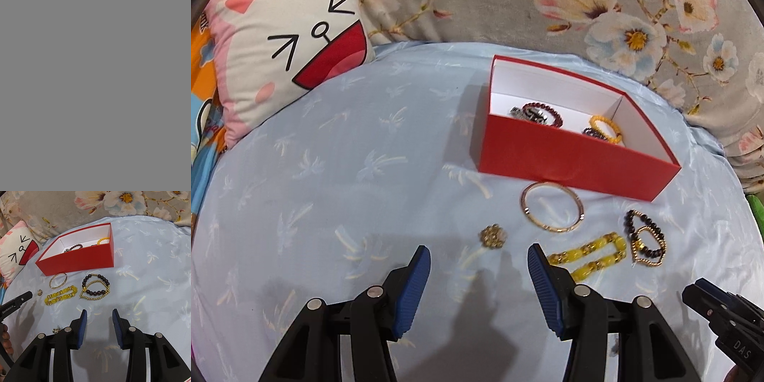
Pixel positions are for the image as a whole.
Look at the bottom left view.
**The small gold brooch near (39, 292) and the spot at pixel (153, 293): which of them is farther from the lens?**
the small gold brooch near (39, 292)

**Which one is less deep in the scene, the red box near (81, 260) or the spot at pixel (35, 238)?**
the red box near (81, 260)

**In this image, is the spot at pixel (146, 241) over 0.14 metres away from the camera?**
yes

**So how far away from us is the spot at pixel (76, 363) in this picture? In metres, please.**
0.106 metres

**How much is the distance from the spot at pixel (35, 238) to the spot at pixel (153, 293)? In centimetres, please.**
78.5 centimetres

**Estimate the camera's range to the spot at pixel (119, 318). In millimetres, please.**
95 millimetres

